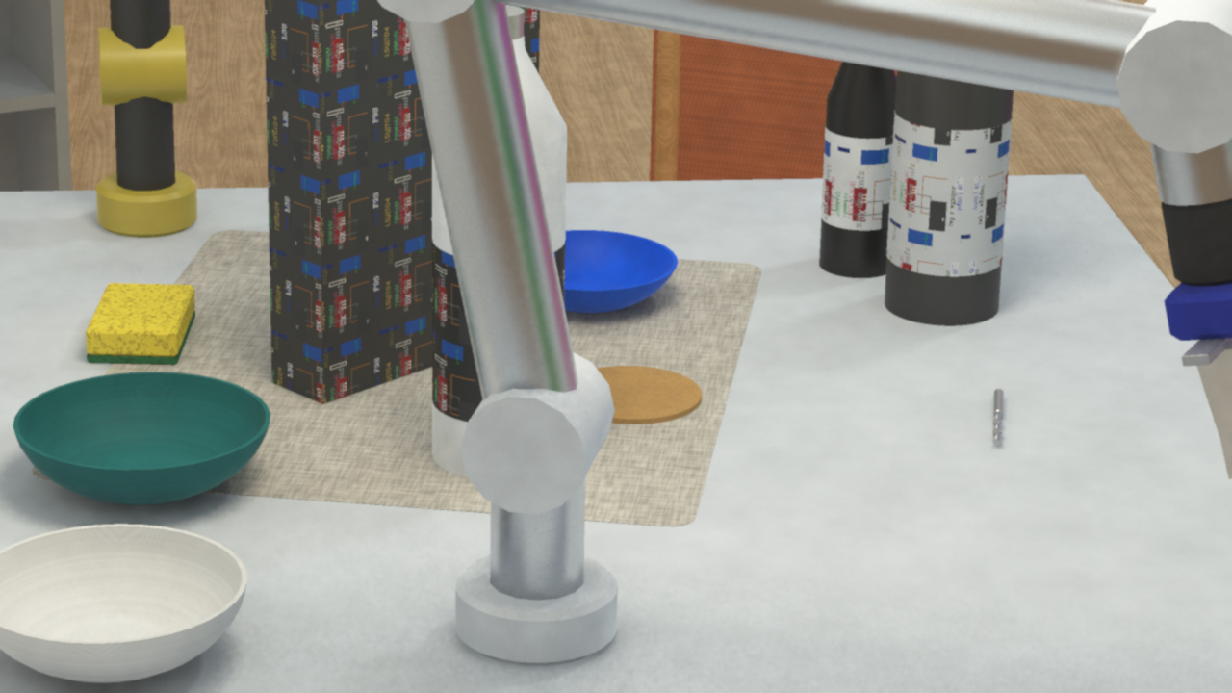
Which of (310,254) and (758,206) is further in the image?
(758,206)

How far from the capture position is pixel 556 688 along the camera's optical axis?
73.13 inches

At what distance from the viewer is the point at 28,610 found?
190.6 cm

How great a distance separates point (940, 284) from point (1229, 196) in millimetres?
692

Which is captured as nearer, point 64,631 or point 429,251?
point 64,631

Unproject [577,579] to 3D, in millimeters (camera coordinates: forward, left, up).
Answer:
(1898, 23, -139)

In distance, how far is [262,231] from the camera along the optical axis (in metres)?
2.591

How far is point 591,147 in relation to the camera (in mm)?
5882

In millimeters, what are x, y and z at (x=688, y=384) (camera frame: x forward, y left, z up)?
(2289, -52, -27)

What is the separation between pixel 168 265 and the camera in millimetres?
2512

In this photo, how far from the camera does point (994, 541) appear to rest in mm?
2061

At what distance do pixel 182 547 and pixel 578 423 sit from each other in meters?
0.273

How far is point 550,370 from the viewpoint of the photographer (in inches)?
72.47

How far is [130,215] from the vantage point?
256.1cm

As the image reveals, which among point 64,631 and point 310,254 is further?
point 310,254

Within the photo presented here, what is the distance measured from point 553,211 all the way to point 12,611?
1.457 ft

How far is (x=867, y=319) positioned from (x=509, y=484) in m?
0.645
